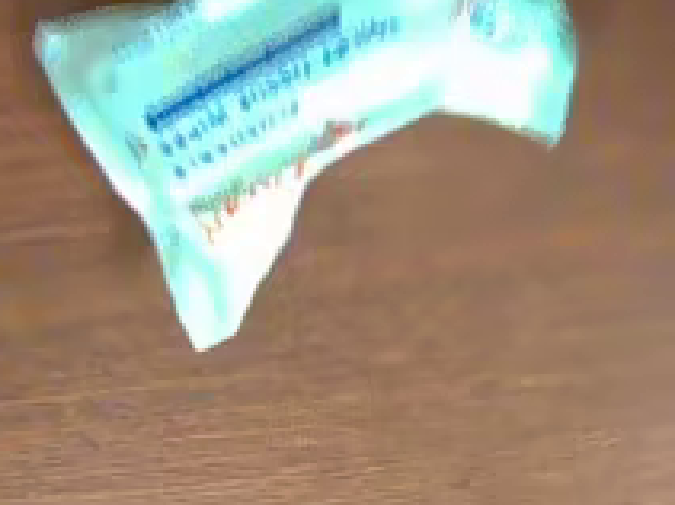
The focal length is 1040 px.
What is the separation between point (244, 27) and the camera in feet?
0.786

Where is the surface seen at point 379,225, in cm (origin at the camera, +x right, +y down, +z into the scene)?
(1.2, -0.7, 27.6)

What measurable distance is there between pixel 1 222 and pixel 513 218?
0.134m

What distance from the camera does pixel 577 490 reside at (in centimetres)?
28.1

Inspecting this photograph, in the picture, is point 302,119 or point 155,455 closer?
point 302,119

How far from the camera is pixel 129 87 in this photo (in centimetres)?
24.6

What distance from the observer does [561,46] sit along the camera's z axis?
24.2 cm

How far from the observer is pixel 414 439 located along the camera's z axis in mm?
282

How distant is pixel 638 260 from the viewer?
27.1 centimetres

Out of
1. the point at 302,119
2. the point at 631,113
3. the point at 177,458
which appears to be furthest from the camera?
the point at 177,458

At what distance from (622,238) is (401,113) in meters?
0.076

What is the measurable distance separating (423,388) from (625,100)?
0.094 m

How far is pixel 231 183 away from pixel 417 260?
0.203 ft

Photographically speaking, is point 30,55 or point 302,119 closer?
point 302,119

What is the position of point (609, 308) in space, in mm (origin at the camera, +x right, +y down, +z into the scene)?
(73, 15, 273)

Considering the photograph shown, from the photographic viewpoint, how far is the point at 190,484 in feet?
0.949

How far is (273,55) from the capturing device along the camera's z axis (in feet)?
0.772

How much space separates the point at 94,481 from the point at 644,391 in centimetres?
15.0

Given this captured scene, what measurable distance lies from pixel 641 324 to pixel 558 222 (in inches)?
1.41

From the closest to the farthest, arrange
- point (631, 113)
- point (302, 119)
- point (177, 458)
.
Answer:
point (302, 119), point (631, 113), point (177, 458)

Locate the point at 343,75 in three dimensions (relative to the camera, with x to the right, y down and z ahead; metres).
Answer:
(0.002, -0.039, 0.231)

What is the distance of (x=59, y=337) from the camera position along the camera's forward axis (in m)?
0.287

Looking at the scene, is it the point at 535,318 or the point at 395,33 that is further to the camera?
the point at 535,318
